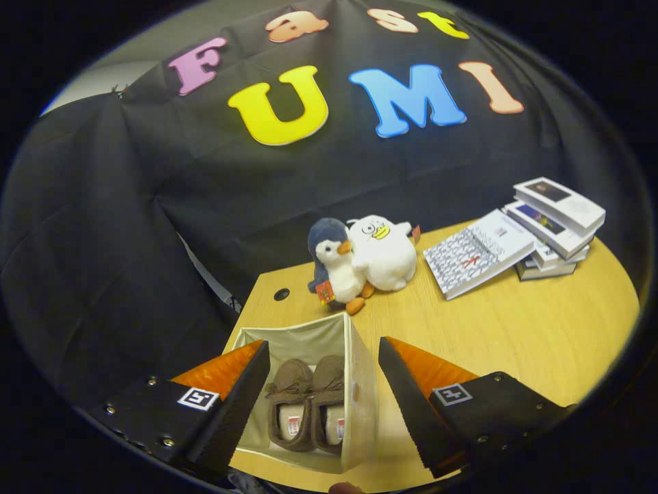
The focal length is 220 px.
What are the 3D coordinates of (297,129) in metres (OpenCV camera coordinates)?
(-0.103, -0.452, 0.651)

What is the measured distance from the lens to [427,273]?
519mm

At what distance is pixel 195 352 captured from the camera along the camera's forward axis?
77.3 centimetres

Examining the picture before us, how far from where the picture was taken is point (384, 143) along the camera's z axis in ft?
2.162

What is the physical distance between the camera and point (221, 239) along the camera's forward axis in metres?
0.878

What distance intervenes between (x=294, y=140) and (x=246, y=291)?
815 mm

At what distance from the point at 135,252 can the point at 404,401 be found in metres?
0.984

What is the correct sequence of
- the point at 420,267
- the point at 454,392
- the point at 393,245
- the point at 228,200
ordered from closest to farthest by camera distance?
the point at 454,392
the point at 393,245
the point at 420,267
the point at 228,200

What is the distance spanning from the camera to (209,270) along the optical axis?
0.980 m

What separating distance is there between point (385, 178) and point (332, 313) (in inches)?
20.76

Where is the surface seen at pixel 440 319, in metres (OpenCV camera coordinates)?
(0.230, 0.167, 0.399)

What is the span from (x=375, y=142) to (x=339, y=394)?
30.60 inches

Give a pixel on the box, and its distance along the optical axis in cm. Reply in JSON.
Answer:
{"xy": [358, 384], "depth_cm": 23.1}

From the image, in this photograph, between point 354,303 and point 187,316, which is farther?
point 187,316

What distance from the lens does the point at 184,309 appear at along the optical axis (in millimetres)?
800

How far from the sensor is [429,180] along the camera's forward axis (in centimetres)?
70.8

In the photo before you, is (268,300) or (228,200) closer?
(268,300)

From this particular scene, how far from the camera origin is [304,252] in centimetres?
88.9
